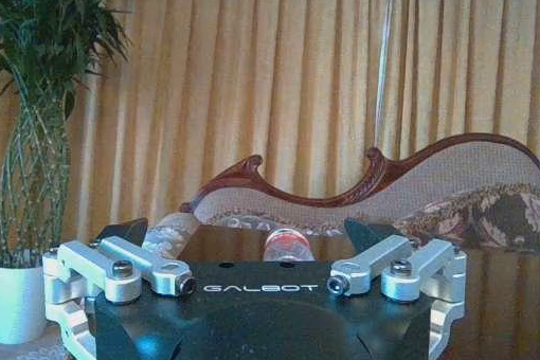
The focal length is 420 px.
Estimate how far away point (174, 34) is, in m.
2.566
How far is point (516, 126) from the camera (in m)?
2.426
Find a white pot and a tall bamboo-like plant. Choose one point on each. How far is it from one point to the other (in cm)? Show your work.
White pot: pixel (16, 299), depth ≈ 181.0 cm
Tall bamboo-like plant: pixel (46, 29), depth ≈ 184.0 cm
Offset in the image plane ≈ 119.5 cm
Depth offset = 184.0 − 181.0 = 3.0 cm
Straight-line distance = √(offset in the image plane² + depth offset²) = √(119.5² + 3.0²) = 119.5 cm
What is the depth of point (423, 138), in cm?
248.3
